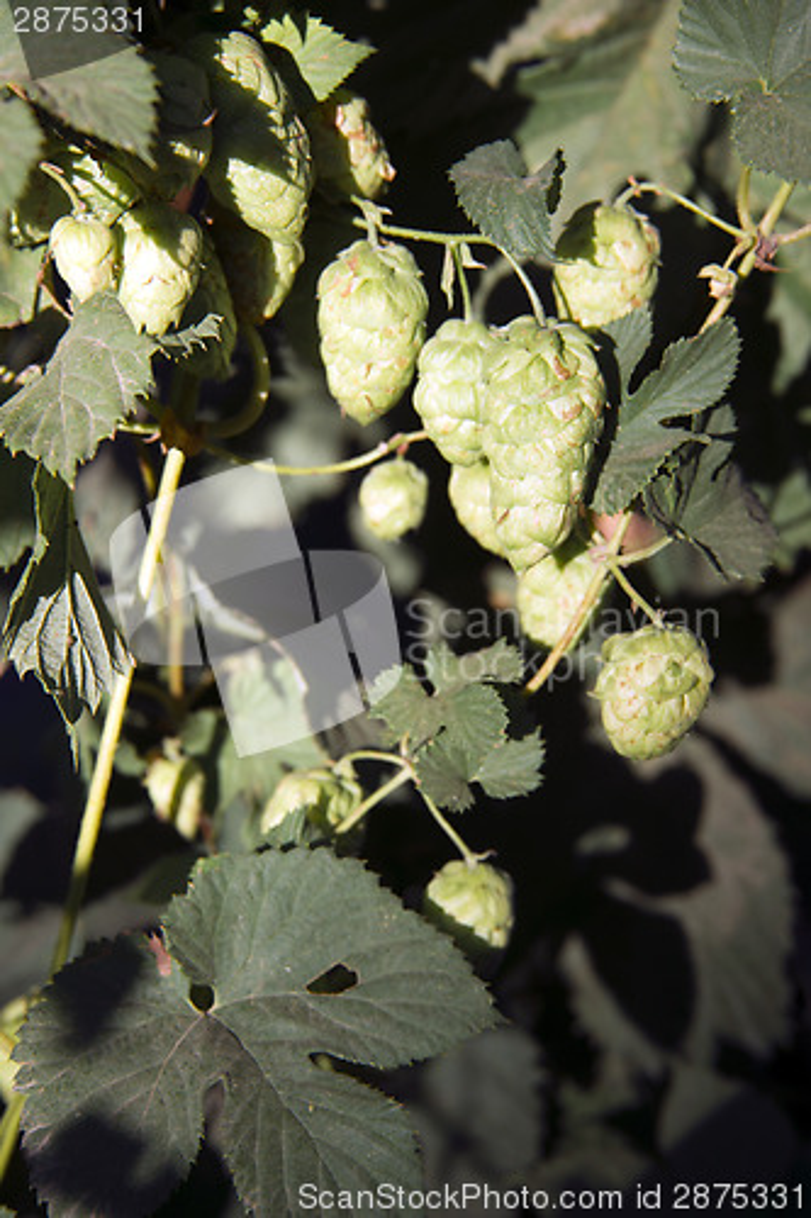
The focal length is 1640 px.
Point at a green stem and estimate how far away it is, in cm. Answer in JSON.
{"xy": [680, 200], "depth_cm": 31.2}
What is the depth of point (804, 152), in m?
0.298
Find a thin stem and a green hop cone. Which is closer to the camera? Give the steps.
Thin stem: pixel (327, 468), depth ≈ 34.7 cm
Green hop cone: pixel (539, 434), depth ≈ 27.8 cm
Compare the depths: 27.8 < 34.7
Closer to the camera: green hop cone
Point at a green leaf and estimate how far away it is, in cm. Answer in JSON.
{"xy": [663, 405], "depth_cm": 30.8}
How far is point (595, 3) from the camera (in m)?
0.365
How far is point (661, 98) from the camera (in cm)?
38.2
